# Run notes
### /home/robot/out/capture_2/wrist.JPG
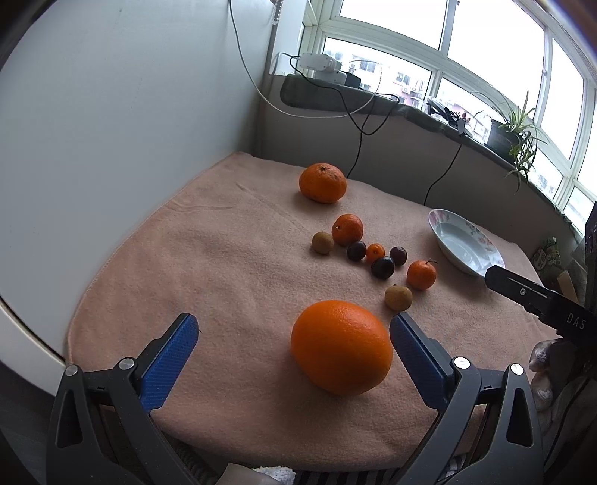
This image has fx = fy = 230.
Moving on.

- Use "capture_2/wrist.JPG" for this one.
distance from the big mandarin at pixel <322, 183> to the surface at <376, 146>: 294 mm.
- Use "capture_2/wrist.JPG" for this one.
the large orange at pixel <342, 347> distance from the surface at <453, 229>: 375 mm.
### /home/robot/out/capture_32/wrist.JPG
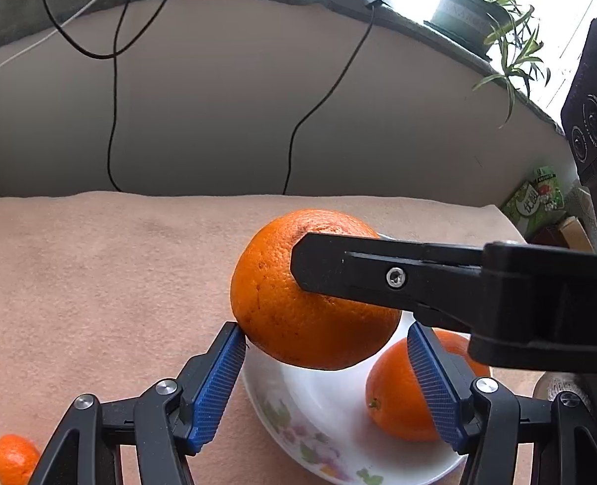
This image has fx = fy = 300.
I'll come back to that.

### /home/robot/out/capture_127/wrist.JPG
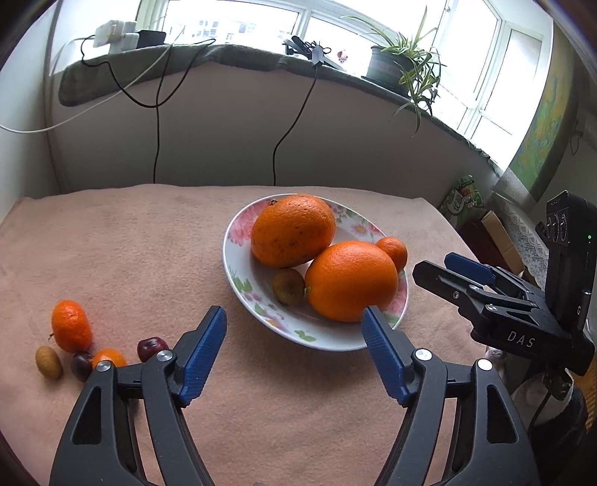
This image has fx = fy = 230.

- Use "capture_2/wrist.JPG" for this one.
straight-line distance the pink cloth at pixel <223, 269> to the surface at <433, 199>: 600 mm.
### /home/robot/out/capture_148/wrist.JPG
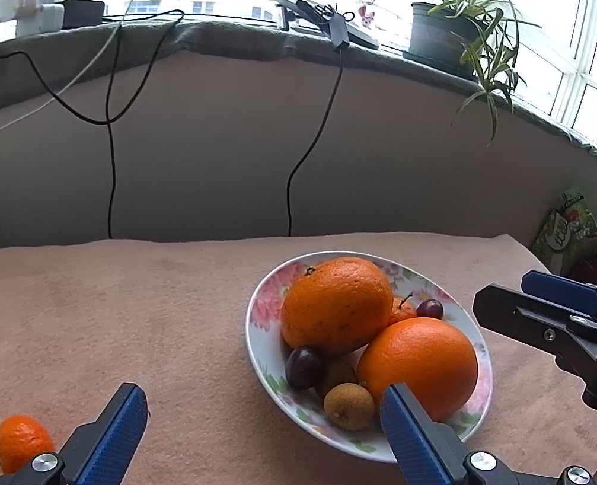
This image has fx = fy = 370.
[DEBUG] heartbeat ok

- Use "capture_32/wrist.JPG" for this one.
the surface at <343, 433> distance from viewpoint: 141 mm.
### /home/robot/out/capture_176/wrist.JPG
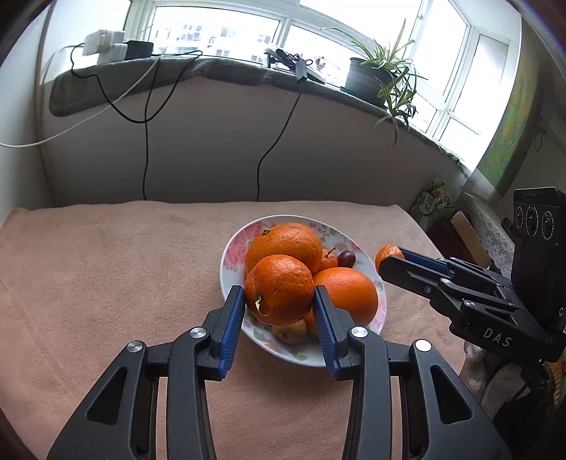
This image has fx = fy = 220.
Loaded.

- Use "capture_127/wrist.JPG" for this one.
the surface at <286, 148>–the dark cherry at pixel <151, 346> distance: 407 mm.
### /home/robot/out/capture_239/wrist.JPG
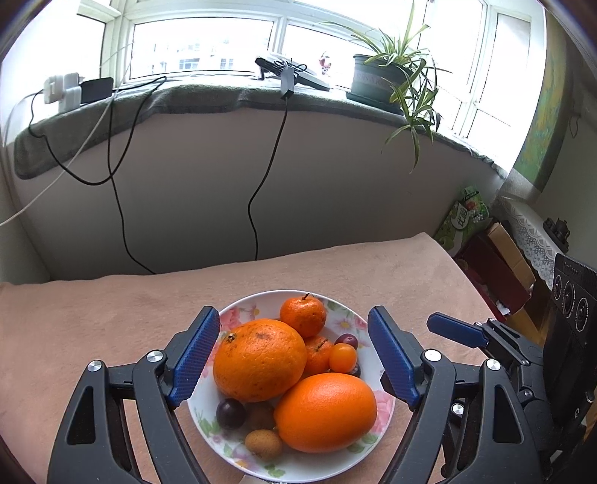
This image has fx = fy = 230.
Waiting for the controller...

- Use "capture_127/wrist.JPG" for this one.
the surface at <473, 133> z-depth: 1362 mm.
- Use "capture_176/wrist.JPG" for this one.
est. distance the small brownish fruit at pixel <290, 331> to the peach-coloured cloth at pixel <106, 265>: 196 mm.
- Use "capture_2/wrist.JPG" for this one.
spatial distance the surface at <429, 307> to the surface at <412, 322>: 169 mm.
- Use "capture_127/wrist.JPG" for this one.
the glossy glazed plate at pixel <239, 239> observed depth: 197 mm.
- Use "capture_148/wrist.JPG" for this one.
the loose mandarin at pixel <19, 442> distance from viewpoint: 115 mm.
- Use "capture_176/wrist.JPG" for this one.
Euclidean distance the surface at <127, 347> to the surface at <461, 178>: 1264 mm.
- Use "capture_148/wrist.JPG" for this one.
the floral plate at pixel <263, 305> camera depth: 237 mm.
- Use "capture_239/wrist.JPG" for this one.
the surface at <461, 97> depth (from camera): 1224 mm.
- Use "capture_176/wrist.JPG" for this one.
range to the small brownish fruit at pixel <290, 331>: 154 mm.
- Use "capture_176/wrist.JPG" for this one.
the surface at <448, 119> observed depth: 1333 mm.
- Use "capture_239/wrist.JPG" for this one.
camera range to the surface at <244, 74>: 824 mm.
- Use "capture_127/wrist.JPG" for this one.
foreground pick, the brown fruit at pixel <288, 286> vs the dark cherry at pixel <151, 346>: The dark cherry.
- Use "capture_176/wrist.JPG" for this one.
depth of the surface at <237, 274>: 198 mm.
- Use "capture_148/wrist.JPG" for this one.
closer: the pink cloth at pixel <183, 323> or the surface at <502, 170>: The pink cloth at pixel <183, 323>.
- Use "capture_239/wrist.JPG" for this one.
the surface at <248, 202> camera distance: 383 mm.
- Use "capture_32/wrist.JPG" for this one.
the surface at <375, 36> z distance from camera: 299 mm.
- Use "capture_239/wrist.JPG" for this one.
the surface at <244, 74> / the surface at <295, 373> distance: 1120 mm.
